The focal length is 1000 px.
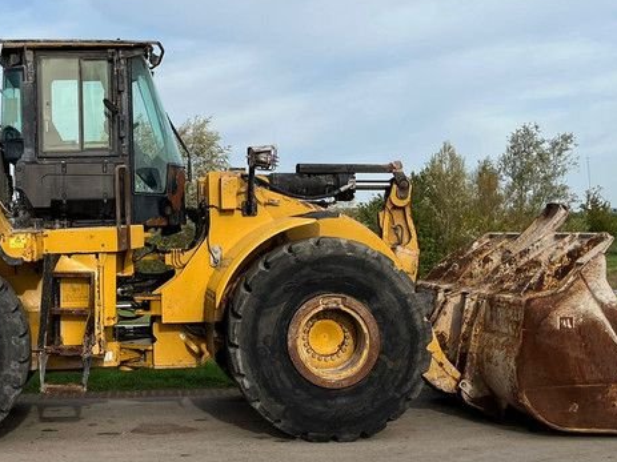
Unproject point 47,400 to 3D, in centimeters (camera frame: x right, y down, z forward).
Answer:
(-233, 151, 882)

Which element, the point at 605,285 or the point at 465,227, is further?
the point at 465,227

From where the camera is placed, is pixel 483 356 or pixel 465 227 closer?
pixel 483 356

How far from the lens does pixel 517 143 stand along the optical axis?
32.9 metres

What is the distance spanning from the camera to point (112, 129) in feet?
24.4

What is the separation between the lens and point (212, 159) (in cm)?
2210

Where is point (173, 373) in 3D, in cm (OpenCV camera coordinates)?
(-137, 144, 1013)

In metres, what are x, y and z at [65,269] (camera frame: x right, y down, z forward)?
(-1.77, 0.29, 7.16)

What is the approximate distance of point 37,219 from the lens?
7425 millimetres

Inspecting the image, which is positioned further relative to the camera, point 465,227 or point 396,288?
point 465,227

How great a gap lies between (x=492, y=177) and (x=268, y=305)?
2105cm

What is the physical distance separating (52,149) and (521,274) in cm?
379

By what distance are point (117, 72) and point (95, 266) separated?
59.5 inches

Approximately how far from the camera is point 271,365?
23.6 ft

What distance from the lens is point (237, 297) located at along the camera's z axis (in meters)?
7.21

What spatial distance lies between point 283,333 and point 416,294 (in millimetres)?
1128

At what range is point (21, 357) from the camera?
672 centimetres

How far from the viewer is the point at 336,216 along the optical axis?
7.76m

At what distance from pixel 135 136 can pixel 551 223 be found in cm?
354

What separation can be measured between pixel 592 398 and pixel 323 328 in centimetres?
193

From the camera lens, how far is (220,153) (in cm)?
2276
